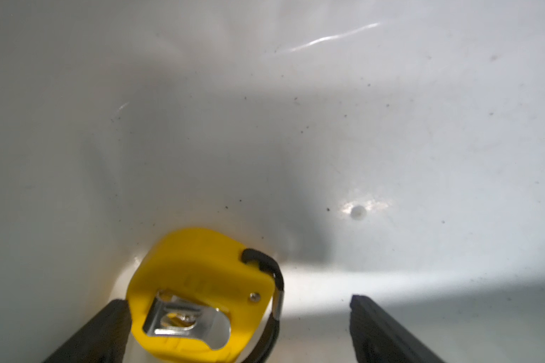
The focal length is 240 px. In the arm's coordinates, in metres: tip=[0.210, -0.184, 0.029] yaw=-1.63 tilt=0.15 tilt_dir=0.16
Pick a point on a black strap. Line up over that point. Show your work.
Black strap: pixel (266, 267)
Where the gripper would land: (238, 301)
Error right in the picture ~ 0.012 m
Error up in the picture ~ 0.009 m
Picture right, in the arm's axes = (cos(yaw), sin(yaw)) = (cos(-1.63), sin(-1.63)) = (-0.059, -0.998)
Picture up, in the arm's axes = (-sin(yaw), cos(yaw)) = (0.998, -0.059)
Move = error right * picture right + error up * picture up = 0.012 * (-0.059, -0.998) + 0.009 * (0.998, -0.059) = (0.008, -0.013) m
Target = tip + move = (0.210, -0.184) + (0.008, -0.013) = (0.218, -0.197) m
Length of the move = sqrt(0.008**2 + (-0.013)**2) = 0.015 m
Lined up already (within 0.02 m)? 0.015 < 0.02, so yes
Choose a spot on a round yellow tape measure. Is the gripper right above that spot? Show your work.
Round yellow tape measure: pixel (205, 284)
Where the gripper would land: (238, 301)
Error right in the picture ~ -0.013 m
Error up in the picture ~ 0.009 m
Picture right, in the arm's axes = (cos(yaw), sin(yaw)) = (cos(-1.63), sin(-1.63)) = (-0.059, -0.998)
Picture up, in the arm's axes = (-sin(yaw), cos(yaw)) = (0.998, -0.059)
Move = error right * picture right + error up * picture up = -0.013 * (-0.059, -0.998) + 0.009 * (0.998, -0.059) = (0.010, 0.012) m
Target = tip + move = (0.210, -0.184) + (0.010, 0.012) = (0.220, -0.172) m
Length of the move = sqrt(0.010**2 + 0.012**2) = 0.016 m
Lined up (within 0.02 m)? 0.016 < 0.02, so yes
